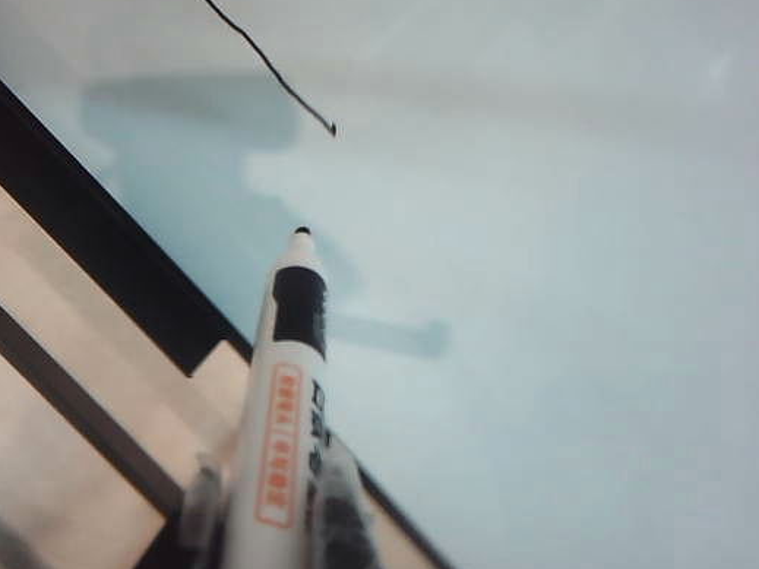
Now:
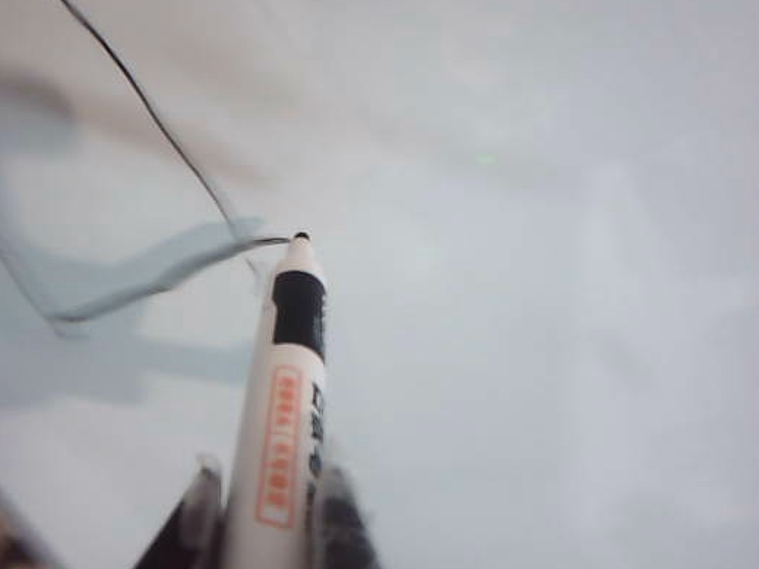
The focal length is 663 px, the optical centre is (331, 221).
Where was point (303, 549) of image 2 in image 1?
on the gripper
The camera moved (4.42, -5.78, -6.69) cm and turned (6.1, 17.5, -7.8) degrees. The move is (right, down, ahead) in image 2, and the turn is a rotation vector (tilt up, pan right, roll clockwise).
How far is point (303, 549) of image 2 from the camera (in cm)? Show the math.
Same point in image 1: it moves with the camera, so can't triangulate
Depth by eye ≈ 8.1 cm
